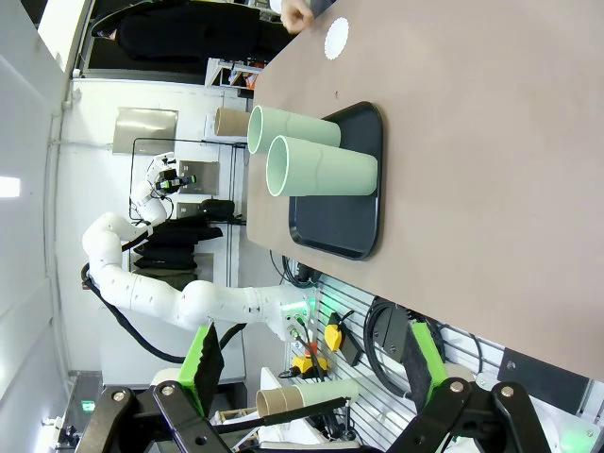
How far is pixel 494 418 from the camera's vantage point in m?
0.084

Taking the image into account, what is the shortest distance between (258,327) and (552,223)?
3890 mm

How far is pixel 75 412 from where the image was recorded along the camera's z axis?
3213 mm

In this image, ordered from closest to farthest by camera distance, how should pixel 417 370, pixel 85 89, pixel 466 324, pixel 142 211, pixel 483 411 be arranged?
pixel 483 411 < pixel 417 370 < pixel 466 324 < pixel 142 211 < pixel 85 89

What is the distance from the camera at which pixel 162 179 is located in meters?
1.119

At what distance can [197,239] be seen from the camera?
399.1 cm

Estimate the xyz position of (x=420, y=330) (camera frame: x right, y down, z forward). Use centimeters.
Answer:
(4.6, 3.7, 12.6)

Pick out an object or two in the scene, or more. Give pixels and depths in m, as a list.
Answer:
- laid coaster (337, 39): 0.625 m

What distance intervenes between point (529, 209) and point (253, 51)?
97.20 inches

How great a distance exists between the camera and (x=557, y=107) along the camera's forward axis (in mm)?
251

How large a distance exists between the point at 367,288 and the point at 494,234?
25.3 cm

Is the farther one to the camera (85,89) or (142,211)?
(85,89)

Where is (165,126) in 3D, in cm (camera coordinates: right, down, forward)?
(-171.4, -136.3, 386.9)

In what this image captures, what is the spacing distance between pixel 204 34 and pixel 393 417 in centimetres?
236.2

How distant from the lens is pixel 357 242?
57.0 cm

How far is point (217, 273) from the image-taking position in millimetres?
4385

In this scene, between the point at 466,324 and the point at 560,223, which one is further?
the point at 466,324

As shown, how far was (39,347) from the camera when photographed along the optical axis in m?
2.722
